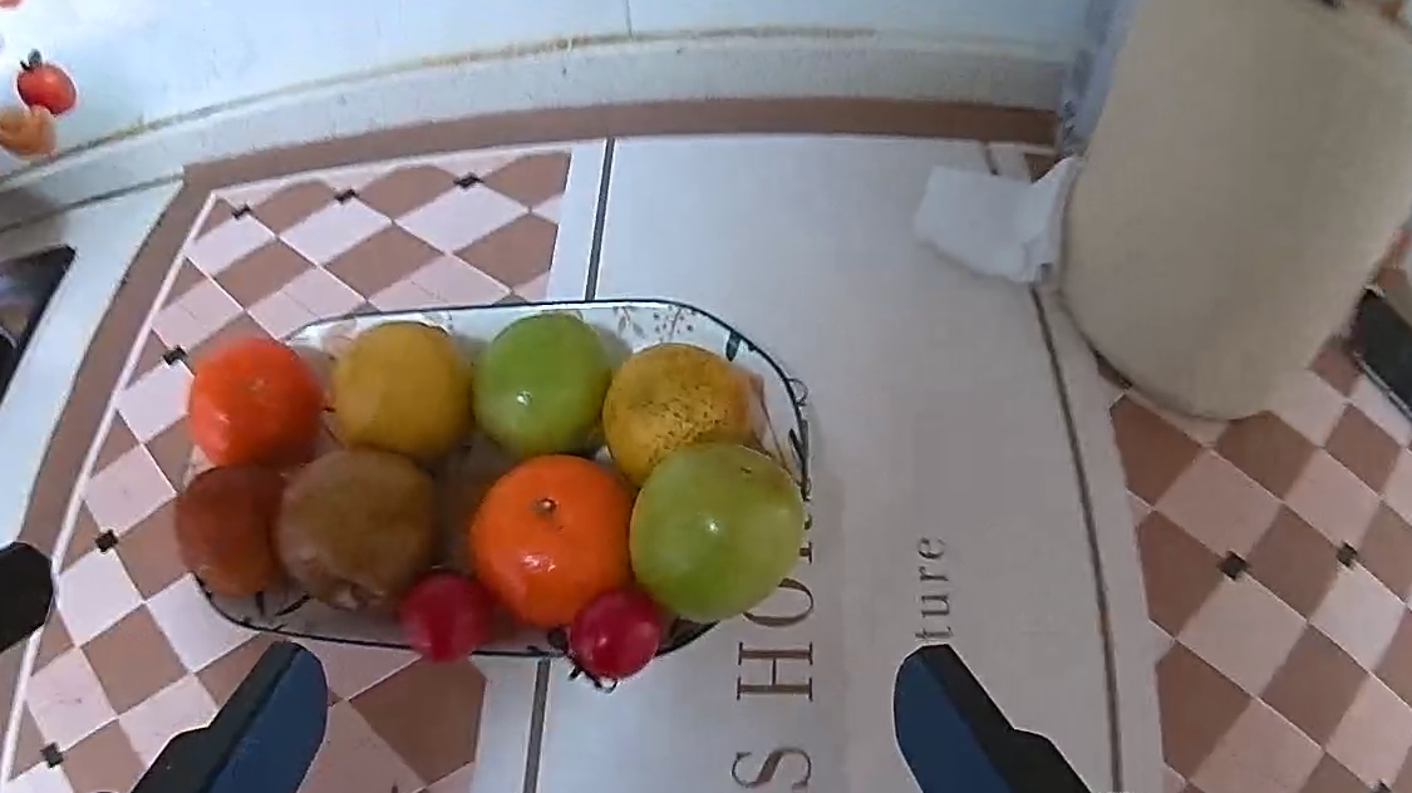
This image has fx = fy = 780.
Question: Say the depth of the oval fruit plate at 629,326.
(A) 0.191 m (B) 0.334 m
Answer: (B)

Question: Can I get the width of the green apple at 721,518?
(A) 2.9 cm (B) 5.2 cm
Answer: (B)

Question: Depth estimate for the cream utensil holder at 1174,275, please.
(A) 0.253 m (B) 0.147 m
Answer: (A)

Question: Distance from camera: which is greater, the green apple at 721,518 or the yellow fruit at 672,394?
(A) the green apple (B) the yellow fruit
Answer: (B)

